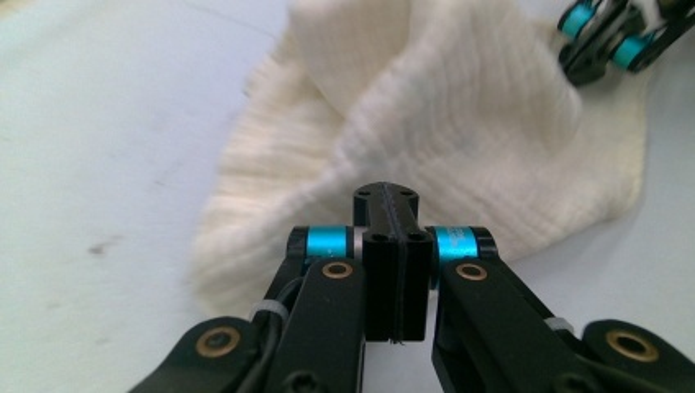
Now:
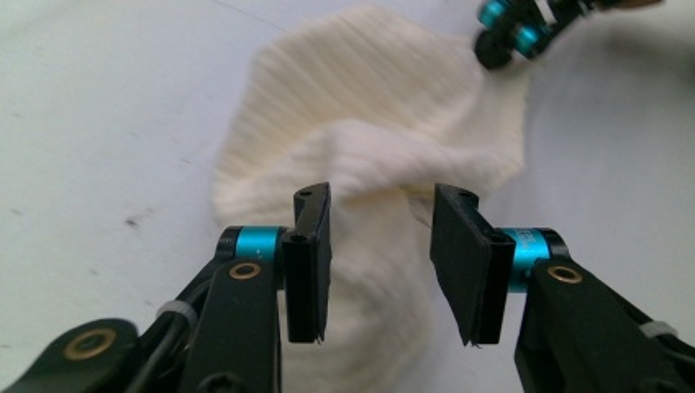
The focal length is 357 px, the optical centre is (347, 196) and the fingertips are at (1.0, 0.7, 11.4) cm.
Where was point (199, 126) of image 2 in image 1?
[176, 145]
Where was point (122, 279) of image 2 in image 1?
[80, 313]
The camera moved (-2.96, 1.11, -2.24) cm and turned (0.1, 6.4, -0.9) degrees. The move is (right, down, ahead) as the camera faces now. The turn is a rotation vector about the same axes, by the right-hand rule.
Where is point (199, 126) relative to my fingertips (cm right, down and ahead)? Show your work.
Match in image 1: (176, 145)
Lens distortion: small
With the camera's turn undone = (176, 145) rotated by (-0.1, -6.4, 0.9) degrees = (125, 139)
Disparity in x = 125 − 199 = -74 px
Pixels from centre = 125 − 347 = -222 px
Depth = (focal length × move right − pixels from centre × move ahead) / disparity = (357 × (-2.96) − (-222) × (-2.24)) / (-74) = (-1056.72 − 497.28) / (-74) = -1554 / (-74) = 21.0 cm
Right of the camera = (x − centre x) × depth / focal length = (199 − 347) × 21.0 / 357 = -8.7 cm
Down from the camera = (y − centre y) × depth / focal length = (126 − 196) × 21.0 / 357 = -4.1 cm
Offset = (right, down, depth) − fingertips = (-8.7, -4.1, 21.0) − (1.0, 0.7, 11.4) = (-9.7, -4.8, 9.6) cm
Would the fingertips close on that exact spot? no
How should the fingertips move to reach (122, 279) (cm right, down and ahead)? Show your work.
Match in image 1: (80, 313)
Lens distortion: small
With the camera's turn undone = (80, 313) rotated by (-0.1, -6.4, 0.9) degrees = (10, 320)
Disparity in x = 10 − 122 = -112 px
Pixels from centre = 10 − 347 = -337 px
Depth = (focal length × move right − pixels from centre × move ahead) / disparity = (357 × (-2.96) − (-337) × (-2.24)) / (-112) = (-1056.72 − 754.88) / (-112) = -1811.6 / (-112) = 16.2 cm
Right of the camera ≈ -10.4 cm
Down from the camera ≈ 3.8 cm
Offset = (right, down, depth) − fingertips = (-10.4, 3.8, 16.2) − (1.0, 0.7, 11.4) = (-11.4, 3.1, 4.8) cm
Would the fingertips close on that exact spot? no
